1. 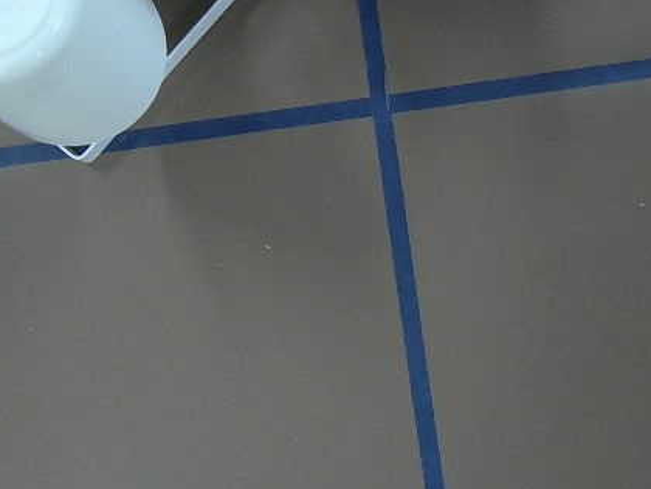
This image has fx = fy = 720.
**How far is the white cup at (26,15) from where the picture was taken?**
20.7 centimetres

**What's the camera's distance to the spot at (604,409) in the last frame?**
36.2 centimetres

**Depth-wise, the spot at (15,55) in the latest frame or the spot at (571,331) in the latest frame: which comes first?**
the spot at (15,55) in the latest frame

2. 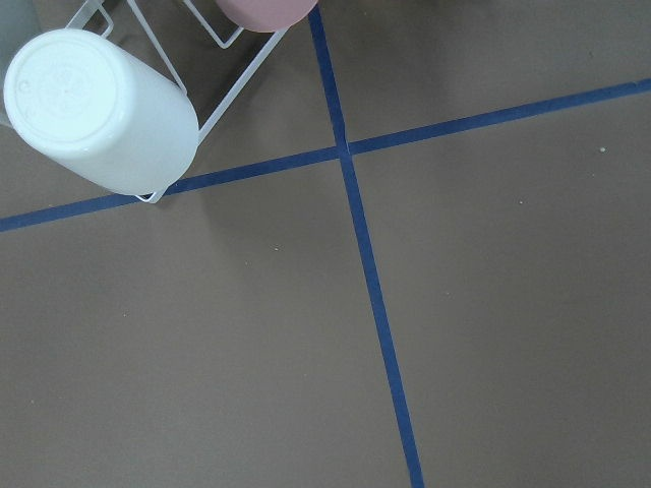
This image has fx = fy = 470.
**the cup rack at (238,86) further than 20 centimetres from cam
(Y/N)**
Y

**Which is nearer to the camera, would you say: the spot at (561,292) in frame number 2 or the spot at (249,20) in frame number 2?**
the spot at (249,20) in frame number 2

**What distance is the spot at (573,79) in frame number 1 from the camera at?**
36.5 centimetres

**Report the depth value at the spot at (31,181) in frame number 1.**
36.4 centimetres

